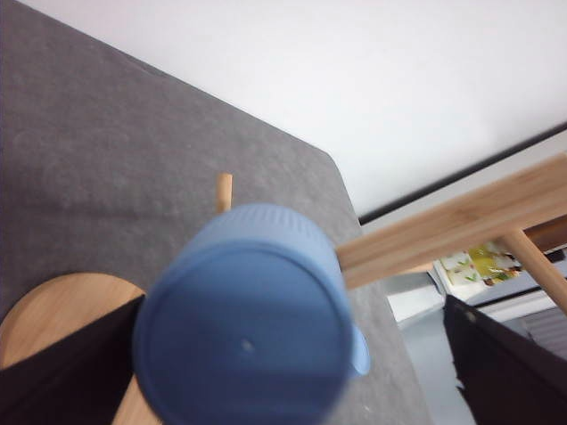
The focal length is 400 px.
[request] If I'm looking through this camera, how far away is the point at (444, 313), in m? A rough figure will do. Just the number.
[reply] 0.12
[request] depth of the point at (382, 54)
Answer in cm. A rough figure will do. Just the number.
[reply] 67
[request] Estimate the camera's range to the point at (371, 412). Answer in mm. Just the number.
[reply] 638
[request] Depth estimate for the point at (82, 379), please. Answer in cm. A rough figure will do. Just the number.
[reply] 9
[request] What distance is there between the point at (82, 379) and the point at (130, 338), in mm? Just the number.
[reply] 18
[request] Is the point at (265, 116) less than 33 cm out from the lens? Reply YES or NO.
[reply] NO
